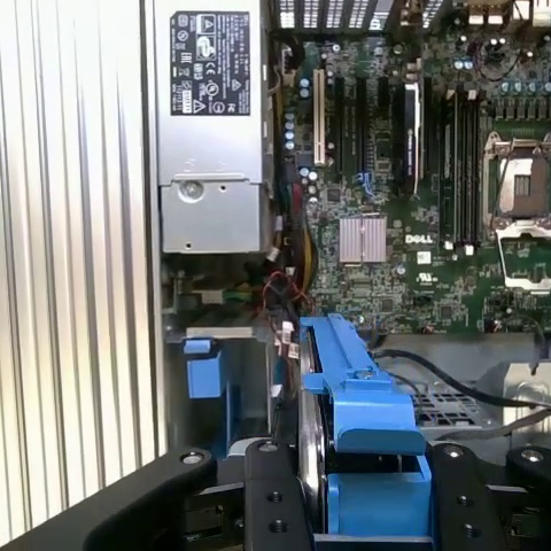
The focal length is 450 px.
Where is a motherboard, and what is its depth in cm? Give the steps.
Position in the image: (450, 155)
Endpoints: (448, 26), (448, 332)
Size in the image = 332 - 26 = 306 px
Physical size ≈ 29.2 cm
Distance = focal length · physical size / size in the image = 450 · 29.2 / 306 = 42.9 cm
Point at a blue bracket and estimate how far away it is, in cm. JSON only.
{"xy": [373, 413], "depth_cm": 9.3}
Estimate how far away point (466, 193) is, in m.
0.43
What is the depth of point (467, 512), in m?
0.08
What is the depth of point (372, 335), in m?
0.45
